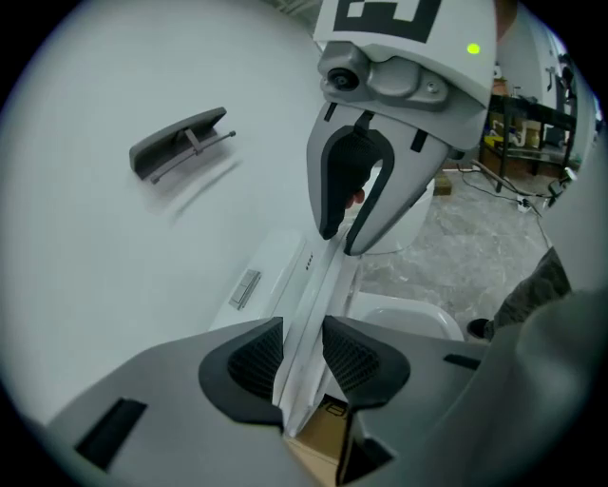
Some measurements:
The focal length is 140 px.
Distance from the surface at (314, 318) to the surface at (172, 271)? Tell me briefly.
That's roughly 39.5 centimeters.

Ranking the surface at (332, 143) and the surface at (215, 251) by distance from the camera, which comes out farther? Tell me briefly.
The surface at (215, 251) is more distant.

How far from the camera would you say the surface at (172, 271) is? Tell me briefly.
29.3 centimeters from the camera.

depth of the surface at (202, 273)
Tell me briefly.
Its depth is about 36.2 centimeters.

